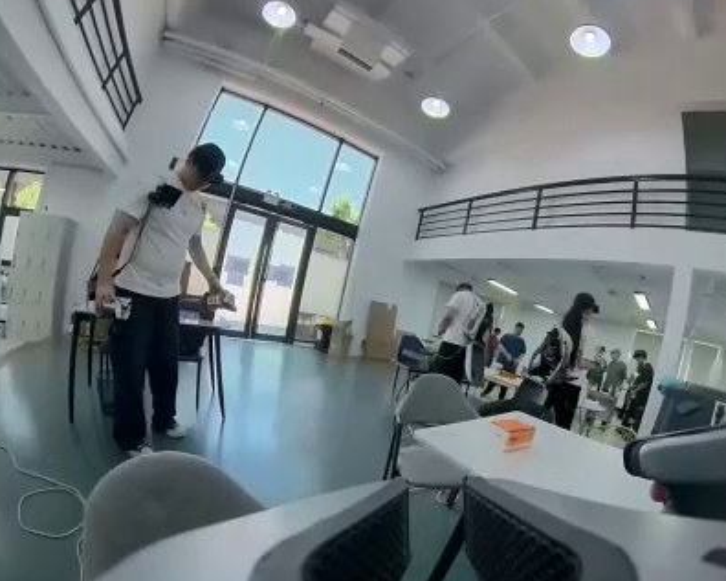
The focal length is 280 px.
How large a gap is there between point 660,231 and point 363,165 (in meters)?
5.404

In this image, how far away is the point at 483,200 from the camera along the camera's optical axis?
4561 millimetres

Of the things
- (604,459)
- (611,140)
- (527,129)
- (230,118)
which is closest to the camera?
(604,459)

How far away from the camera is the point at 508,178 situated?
4155 mm

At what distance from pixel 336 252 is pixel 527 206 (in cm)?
374.2

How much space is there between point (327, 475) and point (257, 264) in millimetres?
4423

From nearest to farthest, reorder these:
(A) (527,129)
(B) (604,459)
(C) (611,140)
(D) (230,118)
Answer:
(B) (604,459) → (C) (611,140) → (A) (527,129) → (D) (230,118)

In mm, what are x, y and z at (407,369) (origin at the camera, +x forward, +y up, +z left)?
(3308, -979, -538)

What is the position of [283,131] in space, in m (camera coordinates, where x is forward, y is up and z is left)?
(5.143, 3.014, 1.594)

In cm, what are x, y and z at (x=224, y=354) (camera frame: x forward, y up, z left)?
(398.2, -87.5, 206.4)

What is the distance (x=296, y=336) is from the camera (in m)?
5.677

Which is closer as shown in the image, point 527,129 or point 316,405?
point 316,405

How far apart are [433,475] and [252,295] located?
4983 millimetres

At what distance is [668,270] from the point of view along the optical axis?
1.899 m

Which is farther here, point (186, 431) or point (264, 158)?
point (264, 158)

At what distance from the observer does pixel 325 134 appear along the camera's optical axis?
17.934 ft

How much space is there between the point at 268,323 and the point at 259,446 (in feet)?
12.670

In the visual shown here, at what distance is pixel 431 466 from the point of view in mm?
1035

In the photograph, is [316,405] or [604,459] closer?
[604,459]

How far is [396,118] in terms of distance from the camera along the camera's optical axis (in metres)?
5.307

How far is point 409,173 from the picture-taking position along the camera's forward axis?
6015mm

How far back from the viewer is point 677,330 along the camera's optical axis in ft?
5.223

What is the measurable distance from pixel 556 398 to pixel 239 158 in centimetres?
579.3
